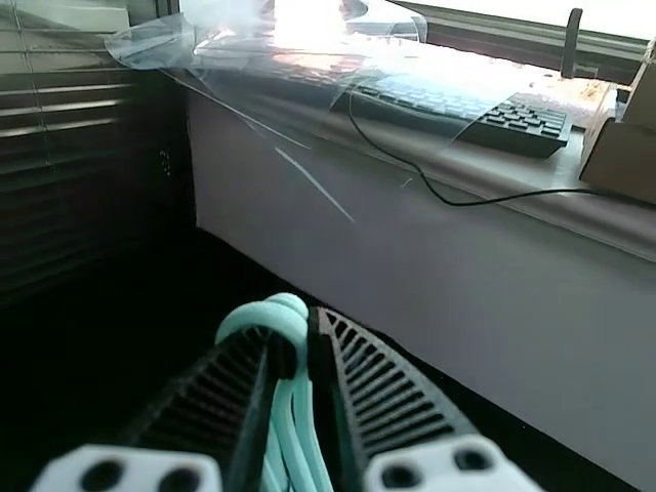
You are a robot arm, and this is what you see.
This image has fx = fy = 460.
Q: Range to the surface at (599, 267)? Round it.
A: roughly 0.38 meters
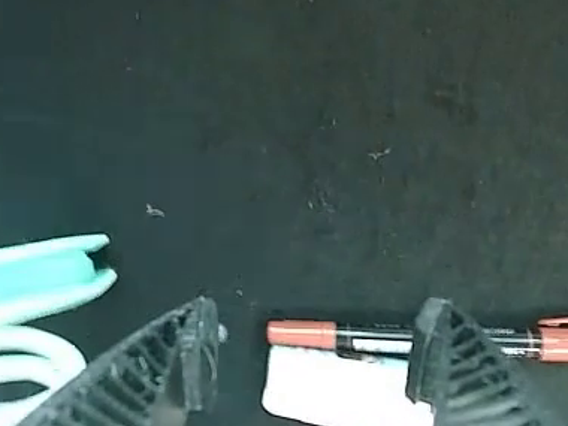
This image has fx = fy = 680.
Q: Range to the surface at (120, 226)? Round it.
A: roughly 0.29 meters
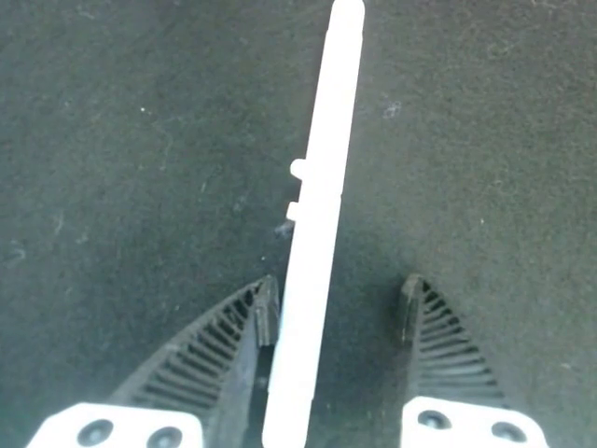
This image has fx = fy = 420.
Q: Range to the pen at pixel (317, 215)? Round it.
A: roughly 0.15 meters
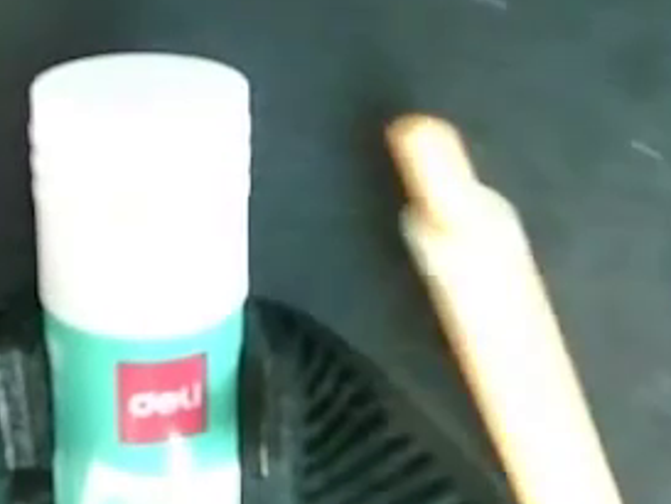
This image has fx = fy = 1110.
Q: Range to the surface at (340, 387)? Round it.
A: roughly 0.11 meters
